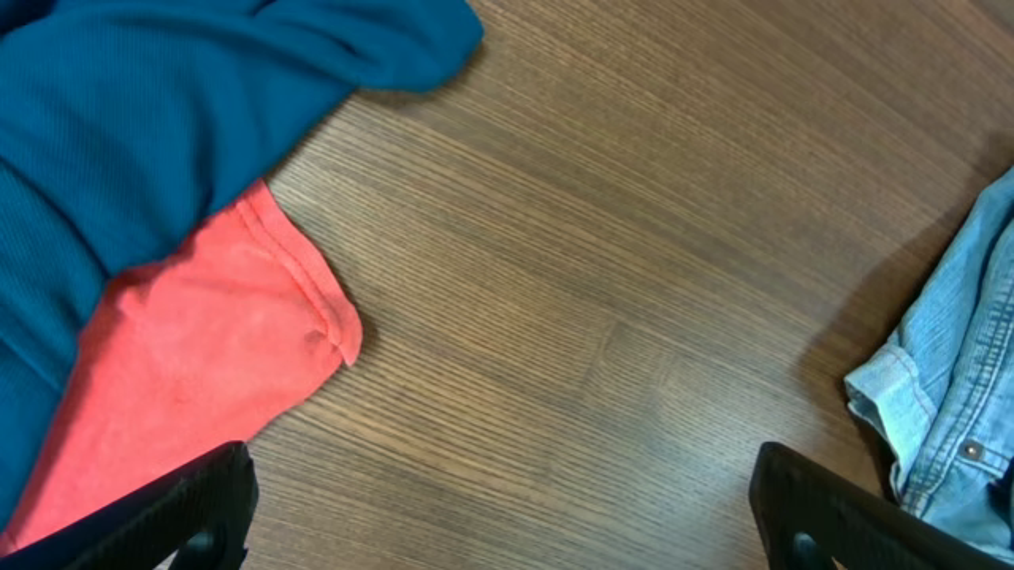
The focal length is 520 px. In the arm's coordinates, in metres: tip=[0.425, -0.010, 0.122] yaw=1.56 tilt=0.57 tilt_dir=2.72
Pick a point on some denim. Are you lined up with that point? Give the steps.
Denim: pixel (930, 390)
Going straight down, the gripper lands at: (428, 381)
Offset right in the picture: about 0.269 m
Offset up in the picture: about -0.009 m
Picture right, in the arm's axes = (cos(yaw), sin(yaw)) = (cos(1.56), sin(1.56)) = (0.011, 1.000)
Picture up, in the arm's axes = (-sin(yaw), cos(yaw)) = (-1.000, 0.011)
Move = offset right * picture right + offset up * picture up = 0.269 * (0.011, 1.000) + (-0.009) * (-1.000, 0.011) = (0.012, 0.269) m
Target = tip + move = (0.425, -0.010) + (0.012, 0.269) = (0.437, 0.259) m
Distance to move = sqrt(0.012^2 + 0.269^2) = 0.269 m
Lined up (within 0.02 m)? 0.269 >= 0.02, so no
